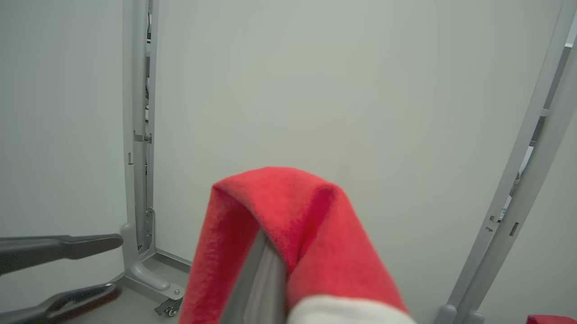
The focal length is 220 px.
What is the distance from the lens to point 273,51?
1.883ft

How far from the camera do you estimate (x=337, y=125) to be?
0.572m

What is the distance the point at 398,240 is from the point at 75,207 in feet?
2.718

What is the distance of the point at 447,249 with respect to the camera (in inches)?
21.91

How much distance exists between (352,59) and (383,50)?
0.236 feet

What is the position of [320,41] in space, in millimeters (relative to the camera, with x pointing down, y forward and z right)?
(-297, 540, 81)

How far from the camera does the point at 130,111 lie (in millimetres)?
606

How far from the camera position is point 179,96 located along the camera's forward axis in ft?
2.229

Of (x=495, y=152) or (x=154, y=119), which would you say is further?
(x=154, y=119)

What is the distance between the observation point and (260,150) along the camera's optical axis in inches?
25.37

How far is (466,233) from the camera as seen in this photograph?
539mm

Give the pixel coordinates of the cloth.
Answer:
(279,203)

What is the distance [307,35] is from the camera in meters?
0.545

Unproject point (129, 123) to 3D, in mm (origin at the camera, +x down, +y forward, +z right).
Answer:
(-106, 614, -447)

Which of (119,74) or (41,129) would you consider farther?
(119,74)

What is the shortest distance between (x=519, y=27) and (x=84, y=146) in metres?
1.012

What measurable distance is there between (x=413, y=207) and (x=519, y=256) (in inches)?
10.88
